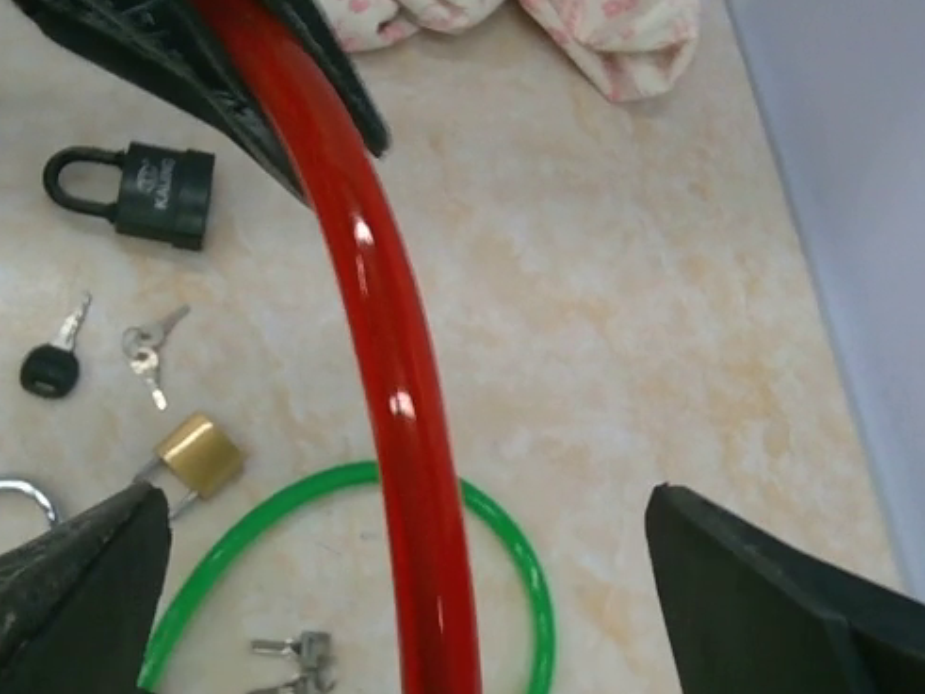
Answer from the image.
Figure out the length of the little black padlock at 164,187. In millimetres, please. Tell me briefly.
That's around 88 mm.
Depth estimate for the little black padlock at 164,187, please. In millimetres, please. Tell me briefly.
Its depth is about 447 mm.
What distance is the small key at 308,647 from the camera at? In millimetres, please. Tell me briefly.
Somewhere near 418 mm.
